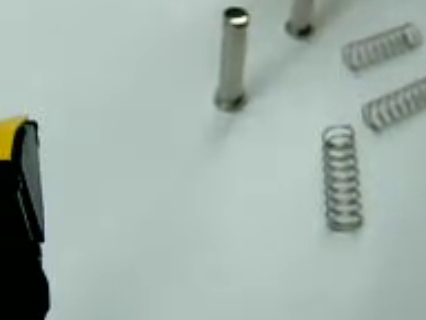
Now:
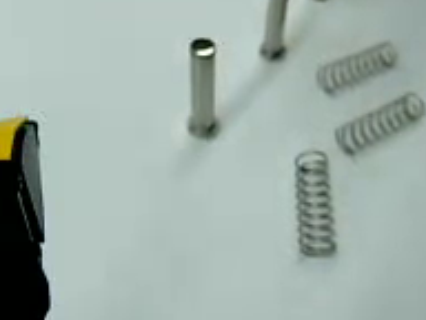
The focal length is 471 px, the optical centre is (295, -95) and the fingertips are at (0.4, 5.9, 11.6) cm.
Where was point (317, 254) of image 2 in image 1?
[343, 228]
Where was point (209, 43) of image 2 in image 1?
[242, 12]
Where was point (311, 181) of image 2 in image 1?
[338, 155]
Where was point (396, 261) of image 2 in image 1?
[419, 236]
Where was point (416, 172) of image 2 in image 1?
out of view
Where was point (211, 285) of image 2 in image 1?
[236, 259]
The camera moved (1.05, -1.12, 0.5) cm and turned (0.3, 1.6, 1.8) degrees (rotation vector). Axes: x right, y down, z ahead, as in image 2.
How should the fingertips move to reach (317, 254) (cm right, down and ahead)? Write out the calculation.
Same point in image 1: (343, 228)
Lens distortion: too large to triangulate
Estimated depth: about 16.2 cm
Right of the camera: about 1.0 cm
Down from the camera: about 15.0 cm
From the fingertips = (right, down, depth) - fingertips = (1.0, 15.0, 16.2) - (0.4, 5.9, 11.6) = (0.6, 9.1, 4.6) cm
Between the fingers? no
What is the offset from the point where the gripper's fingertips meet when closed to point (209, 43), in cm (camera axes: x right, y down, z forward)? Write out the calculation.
Same point in image 1: (242, 12)
Lens distortion: too large to triangulate
Estimated depth: about 20.1 cm
Right of the camera: about -3.8 cm
Down from the camera: about 6.2 cm
From the fingertips = (right, down, depth) - fingertips = (-3.8, 6.2, 20.1) - (0.4, 5.9, 11.6) = (-4.2, 0.3, 8.5) cm
Between the fingers? no
